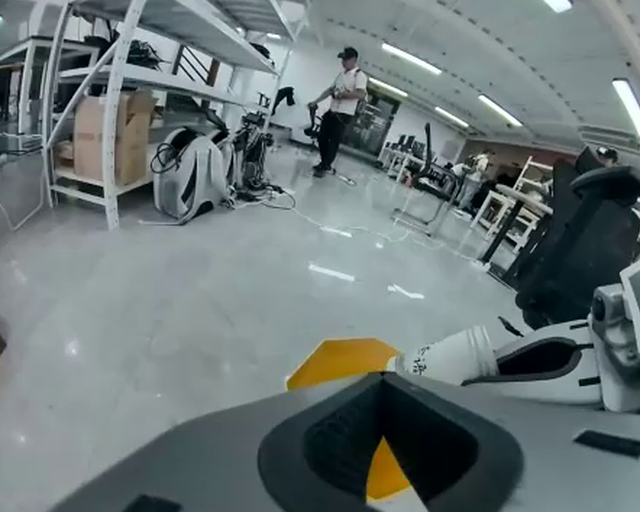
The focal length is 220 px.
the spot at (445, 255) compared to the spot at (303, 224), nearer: The spot at (303, 224)
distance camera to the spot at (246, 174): 163 centimetres
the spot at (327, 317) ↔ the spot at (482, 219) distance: 542 centimetres
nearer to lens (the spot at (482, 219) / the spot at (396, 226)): The spot at (396, 226)
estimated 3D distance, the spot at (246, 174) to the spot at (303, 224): 67 centimetres
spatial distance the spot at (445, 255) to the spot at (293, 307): 144 centimetres
